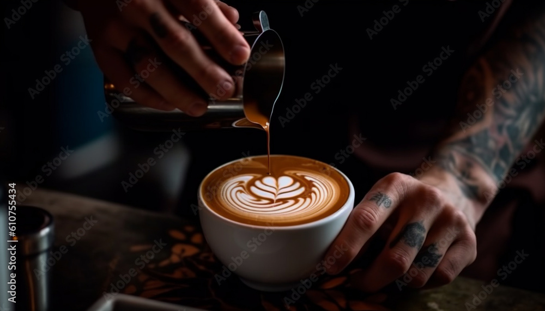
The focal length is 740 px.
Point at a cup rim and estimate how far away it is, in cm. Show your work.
Position in the image: (283, 227)
Opposite edges: (198, 199), (353, 203)
Span in pixels = sqrt((353 - 198)**2 + (203 - 199)**2) = 155 px
Physical span ~ 10.8 cm
Distance = focal length * physical span / span in pixels = 740 * 10.8 / 155 = 51.6 cm
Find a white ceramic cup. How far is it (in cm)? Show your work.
Position in the image: (271, 246)
Opposite edges: (211, 248), (332, 242)
Span in pixels = sqrt((332 - 211)**2 + (248 - 242)**2) = 121 px
Physical span ~ 8.5 cm
Distance = focal length * physical span / span in pixels = 740 * 8.5 / 121 = 52.0 cm
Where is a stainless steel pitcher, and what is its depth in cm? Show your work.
Position in the image: (228, 110)
Opposite edges: (127, 125), (284, 63)
Span in pixels = sqrt((284 - 127)**2 + (125 - 63)**2) = 169 px
Physical span ~ 12.1 cm
Distance = focal length * physical span / span in pixels = 740 * 12.1 / 169 = 53.0 cm
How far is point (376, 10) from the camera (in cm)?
76.3
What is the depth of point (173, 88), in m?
0.50
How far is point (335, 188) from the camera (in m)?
0.56
